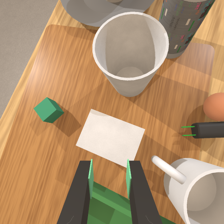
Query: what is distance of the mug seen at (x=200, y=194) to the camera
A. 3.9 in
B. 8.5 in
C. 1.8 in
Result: B
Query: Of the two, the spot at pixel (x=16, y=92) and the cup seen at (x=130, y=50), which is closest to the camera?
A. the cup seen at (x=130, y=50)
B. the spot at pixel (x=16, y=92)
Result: A
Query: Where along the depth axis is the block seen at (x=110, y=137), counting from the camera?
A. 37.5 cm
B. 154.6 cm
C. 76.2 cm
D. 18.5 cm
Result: D
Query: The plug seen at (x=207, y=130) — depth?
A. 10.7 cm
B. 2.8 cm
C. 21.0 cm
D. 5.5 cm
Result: C
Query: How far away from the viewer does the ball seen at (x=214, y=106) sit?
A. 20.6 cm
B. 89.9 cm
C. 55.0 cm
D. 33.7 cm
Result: A
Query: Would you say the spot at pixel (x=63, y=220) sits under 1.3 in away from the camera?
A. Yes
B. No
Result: B
